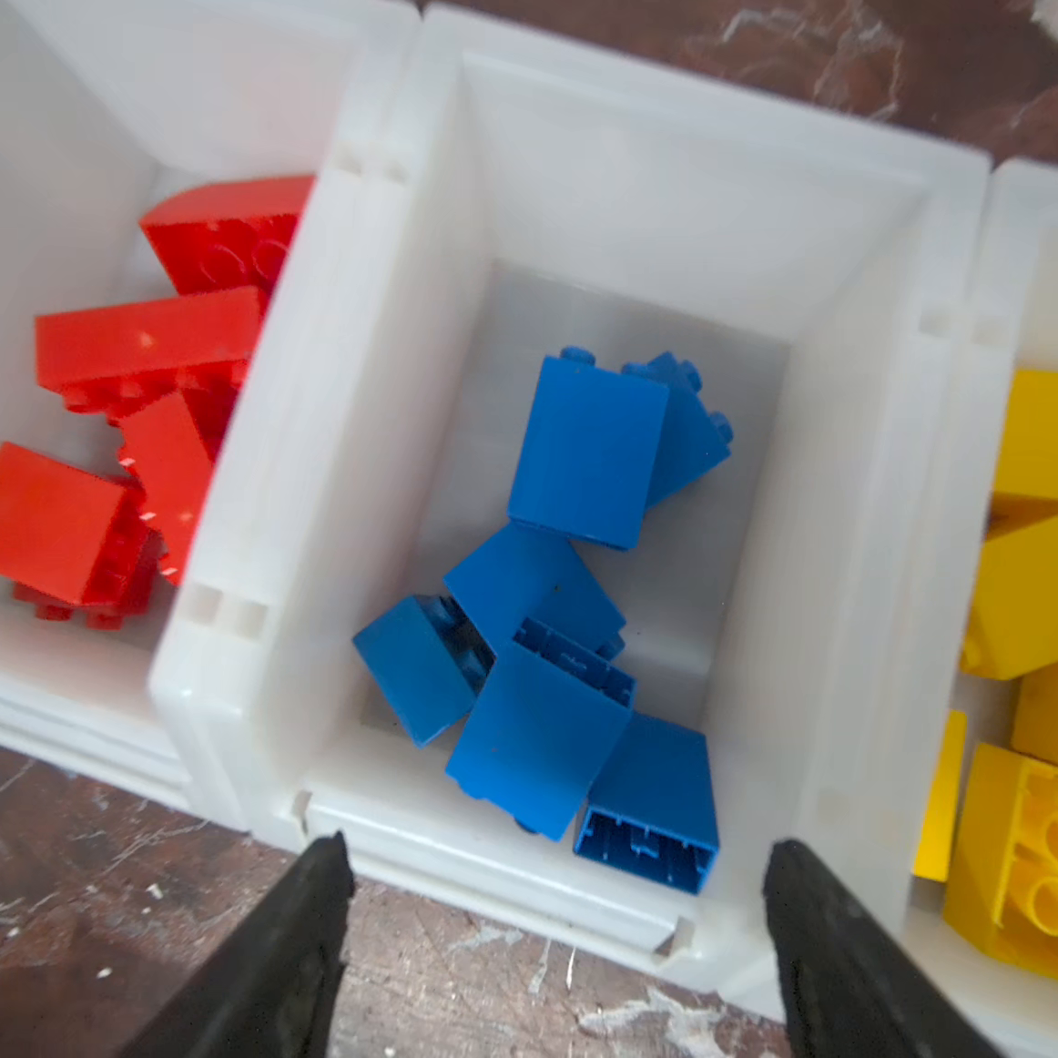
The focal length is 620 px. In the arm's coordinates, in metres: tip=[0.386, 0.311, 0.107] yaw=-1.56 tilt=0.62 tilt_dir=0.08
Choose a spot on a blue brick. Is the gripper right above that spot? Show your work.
Blue brick: pixel (520, 577)
Going straight down, the gripper lands at: (555, 783)
Error right in the picture ≈ -0.010 m
Error up in the picture ≈ 0.044 m
Picture right, in the arm's axes = (cos(yaw), sin(yaw)) = (cos(-1.56), sin(-1.56)) = (0.011, -1.000)
Picture up, in the arm's axes = (-sin(yaw), cos(yaw)) = (1.000, 0.011)
Move = error right * picture right + error up * picture up = -0.010 * (0.011, -1.000) + 0.044 * (1.000, 0.011) = (0.044, 0.010) m
Goal = tip + move = (0.386, 0.311) + (0.044, 0.010) = (0.430, 0.321) m
Length of the move = sqrt(0.044^2 + 0.010^2) = 0.045 m
Lined up (within 0.02 m)? 0.045 >= 0.02, so no
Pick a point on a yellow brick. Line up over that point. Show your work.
Yellow brick: pixel (1042, 869)
Going straight down, the gripper lands at: (555, 783)
Error right in the picture ≈ 0.126 m
Error up in the picture ≈ -0.026 m
Picture right, in the arm's axes = (cos(yaw), sin(yaw)) = (cos(-1.56), sin(-1.56)) = (0.011, -1.000)
Picture up, in the arm's axes = (-sin(yaw), cos(yaw)) = (1.000, 0.011)
Move = error right * picture right + error up * picture up = 0.126 * (0.011, -1.000) + (-0.026) * (1.000, 0.011) = (-0.025, -0.126) m
Goal = tip + move = (0.386, 0.311) + (-0.025, -0.126) = (0.361, 0.185) m
Length of the move = sqrt((-0.025)^2 + (-0.126)^2) = 0.128 m
Already lined up (within 0.02 m)? 0.128 >= 0.02, so no
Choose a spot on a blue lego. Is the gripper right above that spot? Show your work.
Blue lego: pixel (647, 832)
Going straight down, the gripper lands at: (555, 783)
Error right in the picture ≈ 0.022 m
Error up in the picture ≈ -0.012 m
Picture right, in the arm's axes = (cos(yaw), sin(yaw)) = (cos(-1.56), sin(-1.56)) = (0.011, -1.000)
Picture up, in the arm's axes = (-sin(yaw), cos(yaw)) = (1.000, 0.011)
Move = error right * picture right + error up * picture up = 0.022 * (0.011, -1.000) + (-0.012) * (1.000, 0.011) = (-0.012, -0.022) m
Goal = tip + move = (0.386, 0.311) + (-0.012, -0.022) = (0.374, 0.289) m
Length of the move = sqrt((-0.012)^2 + (-0.022)^2) = 0.025 m
Lined up (within 0.02 m)? 0.025 >= 0.02, so no
